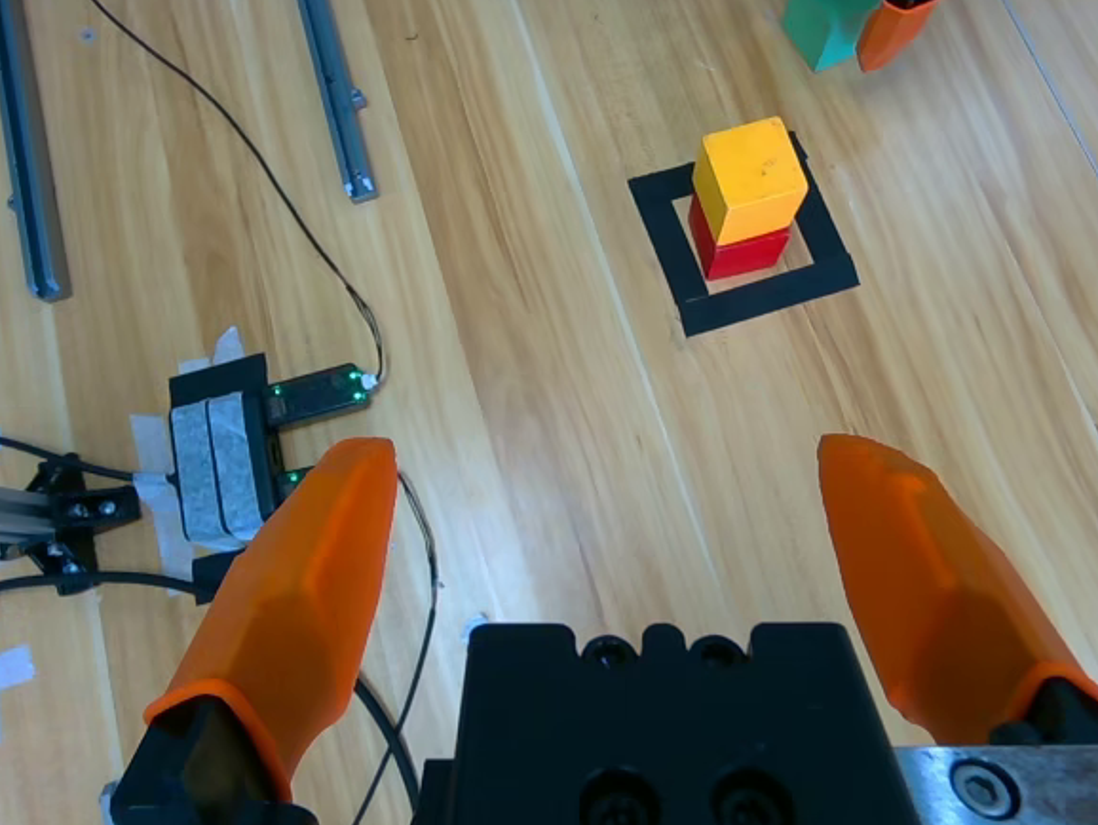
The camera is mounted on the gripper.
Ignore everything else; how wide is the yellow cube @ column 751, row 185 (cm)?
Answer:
Close to 5.1 cm.
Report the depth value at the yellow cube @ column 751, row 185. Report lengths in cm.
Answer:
Somewhere near 34.3 cm.
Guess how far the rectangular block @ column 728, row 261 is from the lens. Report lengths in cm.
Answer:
Around 39.7 cm.
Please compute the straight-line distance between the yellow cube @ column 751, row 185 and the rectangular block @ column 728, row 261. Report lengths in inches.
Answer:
Around 2.3 in, point to point.
